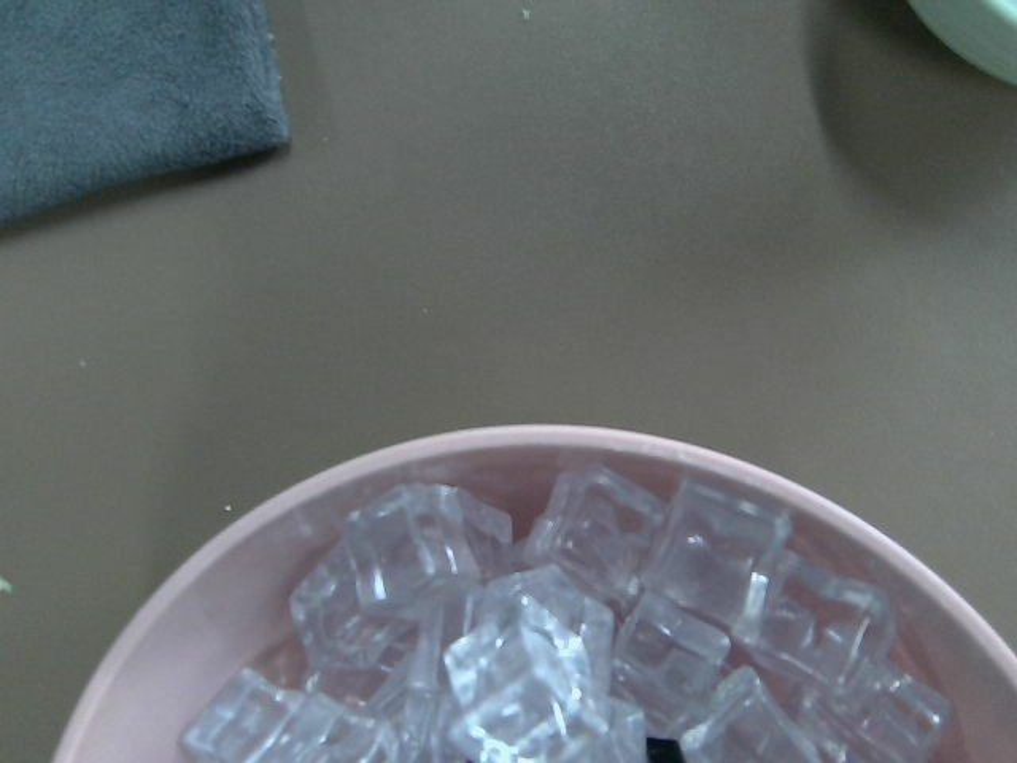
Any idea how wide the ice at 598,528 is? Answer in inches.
It's about 1.0 in across.

